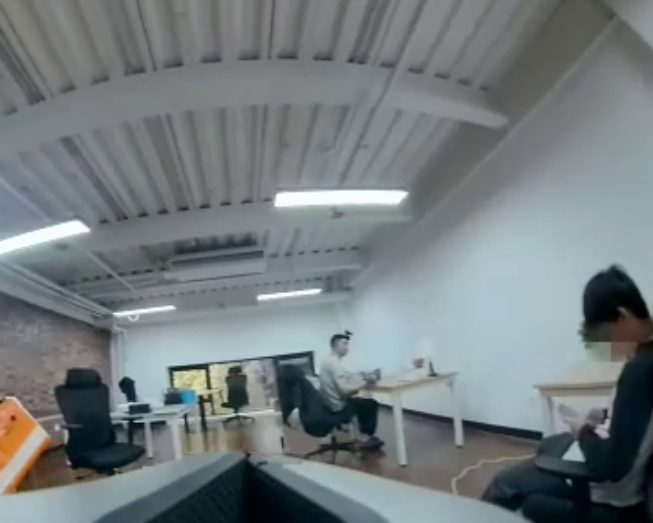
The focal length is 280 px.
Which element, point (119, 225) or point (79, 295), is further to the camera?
point (79, 295)

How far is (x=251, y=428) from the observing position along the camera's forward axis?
4060 millimetres

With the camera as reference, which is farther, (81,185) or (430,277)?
(430,277)

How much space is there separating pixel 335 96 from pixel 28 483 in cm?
438.4

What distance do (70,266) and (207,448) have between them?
3.535 m

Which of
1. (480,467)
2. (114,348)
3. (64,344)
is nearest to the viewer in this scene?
(480,467)

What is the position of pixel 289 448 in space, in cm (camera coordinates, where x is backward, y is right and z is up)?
(-288.5, -34.0, -226.2)

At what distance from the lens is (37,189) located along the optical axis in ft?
5.732

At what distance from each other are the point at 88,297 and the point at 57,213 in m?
2.480

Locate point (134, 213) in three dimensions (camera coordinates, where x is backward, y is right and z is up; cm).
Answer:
(-265.5, -210.5, 63.7)

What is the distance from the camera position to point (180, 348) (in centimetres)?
470.5

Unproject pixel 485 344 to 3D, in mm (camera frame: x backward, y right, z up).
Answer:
(-2831, 1725, -806)

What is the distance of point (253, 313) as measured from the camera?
17.499 ft

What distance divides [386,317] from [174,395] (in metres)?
3.490

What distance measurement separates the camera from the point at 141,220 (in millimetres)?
2731

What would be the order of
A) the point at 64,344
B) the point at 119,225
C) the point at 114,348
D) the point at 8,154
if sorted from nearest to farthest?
the point at 8,154
the point at 119,225
the point at 64,344
the point at 114,348

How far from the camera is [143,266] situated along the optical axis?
3858mm

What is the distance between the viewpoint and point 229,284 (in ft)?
16.194

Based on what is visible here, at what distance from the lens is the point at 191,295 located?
4.874 m

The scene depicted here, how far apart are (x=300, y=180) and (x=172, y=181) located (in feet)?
4.378

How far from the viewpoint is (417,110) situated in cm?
206.4

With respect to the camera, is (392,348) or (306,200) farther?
(392,348)

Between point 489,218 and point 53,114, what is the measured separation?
3689 millimetres
